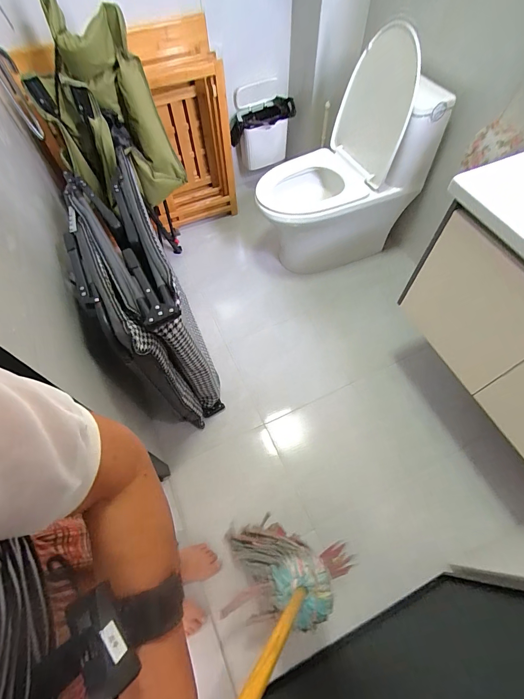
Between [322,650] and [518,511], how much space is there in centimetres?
77.9

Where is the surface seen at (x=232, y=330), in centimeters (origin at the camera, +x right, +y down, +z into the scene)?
(-15.1, -9.6, 169.9)

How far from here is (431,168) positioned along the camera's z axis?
1.449 metres

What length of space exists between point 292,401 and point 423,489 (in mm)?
556

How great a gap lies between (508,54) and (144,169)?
1330mm

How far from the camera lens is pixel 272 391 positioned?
1.433 m

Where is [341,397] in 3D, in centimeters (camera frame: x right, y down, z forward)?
(32.6, 19.4, 136.8)

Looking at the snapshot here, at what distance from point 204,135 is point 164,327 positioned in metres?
1.570

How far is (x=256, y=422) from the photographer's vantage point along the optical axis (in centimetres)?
135.1

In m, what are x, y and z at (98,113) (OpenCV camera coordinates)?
(-0.549, -0.791, 1.125)

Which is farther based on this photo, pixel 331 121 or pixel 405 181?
pixel 331 121

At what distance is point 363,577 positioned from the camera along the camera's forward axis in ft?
3.482

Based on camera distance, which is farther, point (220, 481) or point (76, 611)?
point (220, 481)

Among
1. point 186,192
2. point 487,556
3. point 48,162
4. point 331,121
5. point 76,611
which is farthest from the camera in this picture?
point 186,192

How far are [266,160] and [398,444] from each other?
1831mm

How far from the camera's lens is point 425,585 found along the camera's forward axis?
104.1cm

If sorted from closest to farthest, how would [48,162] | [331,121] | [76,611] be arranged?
[76,611], [48,162], [331,121]

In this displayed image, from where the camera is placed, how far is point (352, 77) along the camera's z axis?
1.397 m

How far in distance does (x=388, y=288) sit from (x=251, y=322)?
2.173 feet

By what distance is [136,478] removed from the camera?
0.315 m

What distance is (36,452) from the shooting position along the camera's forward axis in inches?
8.37

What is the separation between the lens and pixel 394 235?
1.773 m
